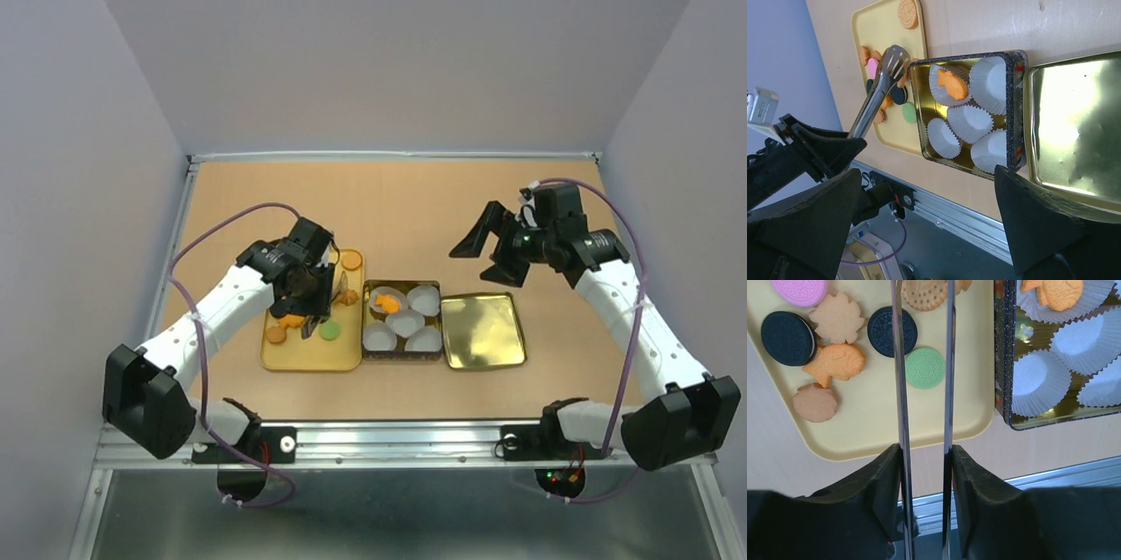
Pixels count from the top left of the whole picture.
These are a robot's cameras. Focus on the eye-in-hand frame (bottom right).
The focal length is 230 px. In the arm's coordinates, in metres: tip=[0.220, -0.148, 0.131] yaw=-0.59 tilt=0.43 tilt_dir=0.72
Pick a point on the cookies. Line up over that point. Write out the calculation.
Cookies: at (835, 361)
Spot straight below the gripper: (917, 390)
Gap right in the picture ≈ -0.077 m
Gap up in the picture ≈ 0.038 m
Picture right, in the arm's axes = (cos(yaw), sin(yaw)) = (cos(-0.59), sin(-0.59)) = (0.831, -0.556)
Picture up, in the arm's axes = (-sin(yaw), cos(yaw)) = (0.556, 0.831)
Move = gap right × picture right + gap up × picture up = -0.077 × (0.831, -0.556) + 0.038 × (0.556, 0.831) = (-0.043, 0.074) m
Goal = tip + move = (0.220, -0.148) + (-0.043, 0.074) = (0.177, -0.074) m
Length of the move = √((-0.043)² + 0.074²) = 0.086 m
Lined up before the move (within 0.02 m)? 0.086 ≥ 0.02, so no
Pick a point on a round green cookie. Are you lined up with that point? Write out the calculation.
Round green cookie: at (924, 367)
Spot straight below the gripper: (917, 390)
Gap right in the picture ≈ 0.007 m
Gap up in the picture ≈ 0.027 m
Picture right, in the arm's axes = (cos(yaw), sin(yaw)) = (cos(-0.59), sin(-0.59)) = (0.831, -0.556)
Picture up, in the arm's axes = (-sin(yaw), cos(yaw)) = (0.556, 0.831)
Move = gap right × picture right + gap up × picture up = 0.007 × (0.831, -0.556) + 0.027 × (0.556, 0.831) = (0.021, 0.019) m
Goal = tip + move = (0.220, -0.148) + (0.021, 0.019) = (0.241, -0.129) m
Length of the move = √(0.021² + 0.019²) = 0.028 m
Lined up (within 0.02 m)? 0.028 ≥ 0.02, so no
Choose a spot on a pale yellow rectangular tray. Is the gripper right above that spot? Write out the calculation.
Pale yellow rectangular tray: at (863, 432)
Spot straight below the gripper: (917, 390)
Gap right in the picture ≈ -0.067 m
Gap up in the picture ≈ -0.049 m
Picture right, in the arm's axes = (cos(yaw), sin(yaw)) = (cos(-0.59), sin(-0.59)) = (0.831, -0.556)
Picture up, in the arm's axes = (-sin(yaw), cos(yaw)) = (0.556, 0.831)
Move = gap right × picture right + gap up × picture up = -0.067 × (0.831, -0.556) + (-0.049) × (0.556, 0.831) = (-0.083, -0.003) m
Goal = tip + move = (0.220, -0.148) + (-0.083, -0.003) = (0.137, -0.151) m
Length of the move = √((-0.083)² + (-0.003)²) = 0.083 m
Lined up (within 0.02 m)? 0.083 ≥ 0.02, so no
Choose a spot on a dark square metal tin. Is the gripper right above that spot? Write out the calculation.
Dark square metal tin: at (1004, 356)
Spot straight below the gripper: (917, 390)
Gap right in the picture ≈ 0.077 m
Gap up in the picture ≈ 0.043 m
Picture right, in the arm's axes = (cos(yaw), sin(yaw)) = (cos(-0.59), sin(-0.59)) = (0.831, -0.556)
Picture up, in the arm's axes = (-sin(yaw), cos(yaw)) = (0.556, 0.831)
Move = gap right × picture right + gap up × picture up = 0.077 × (0.831, -0.556) + 0.043 × (0.556, 0.831) = (0.088, -0.007) m
Goal = tip + move = (0.220, -0.148) + (0.088, -0.007) = (0.308, -0.155) m
Length of the move = √(0.088² + (-0.007)²) = 0.088 m
Lined up (within 0.02 m)? 0.088 ≥ 0.02, so no
